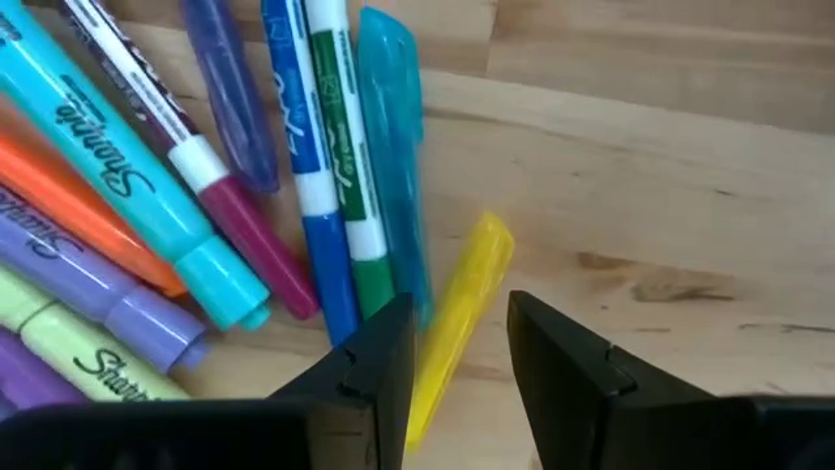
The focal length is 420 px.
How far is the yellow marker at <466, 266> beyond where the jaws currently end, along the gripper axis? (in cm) Roughly 1.9 centimetres ahead of the tips.
